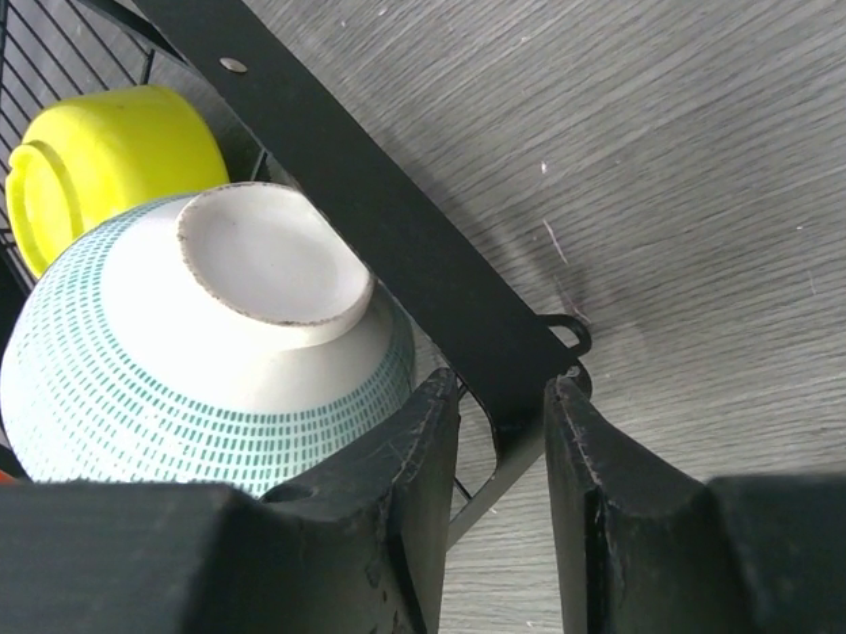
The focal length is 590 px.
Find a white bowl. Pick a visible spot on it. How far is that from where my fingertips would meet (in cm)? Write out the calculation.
Where the fingertips would meet: at (500, 387), depth ≈ 14.9 cm
White bowl: at (209, 355), depth ≈ 12.9 cm
Forward = object depth − fingertip depth = 12.9 − 14.9 = -2.0 cm
Right of the fingertips ≈ -6.4 cm
Down from the fingertips ≈ -0.9 cm
Distance = √(forward² + right² + down²) = √((-2.0)² + (-6.4)² + (-0.9)²) = 6.8 cm
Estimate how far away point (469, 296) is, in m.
0.156
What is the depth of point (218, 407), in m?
0.130
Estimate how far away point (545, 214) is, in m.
0.198
